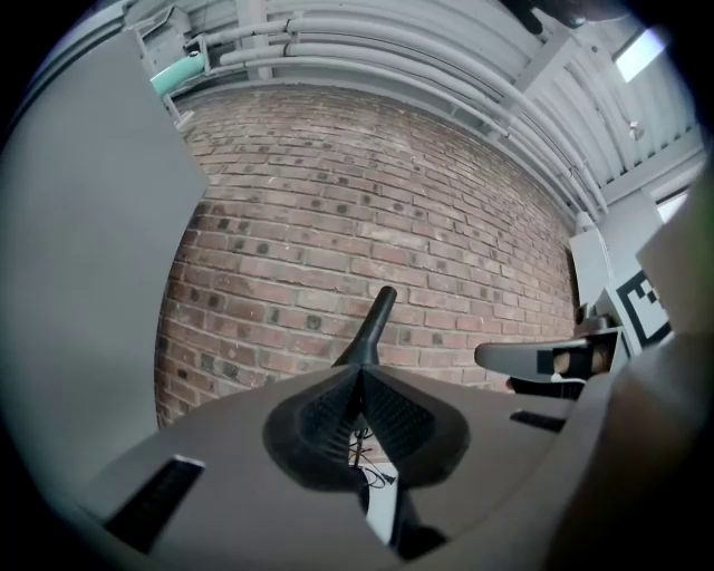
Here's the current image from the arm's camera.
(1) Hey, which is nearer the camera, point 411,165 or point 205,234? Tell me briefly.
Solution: Out of point 411,165 and point 205,234, closest to the camera is point 205,234.
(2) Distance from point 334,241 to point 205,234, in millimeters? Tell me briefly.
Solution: A straight line from point 205,234 to point 334,241 would be 406 mm long.
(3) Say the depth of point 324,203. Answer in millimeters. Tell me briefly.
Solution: The camera is separated from point 324,203 by 486 mm.
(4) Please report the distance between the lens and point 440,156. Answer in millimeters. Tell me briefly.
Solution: The estimated depth of point 440,156 from the camera is 654 mm.
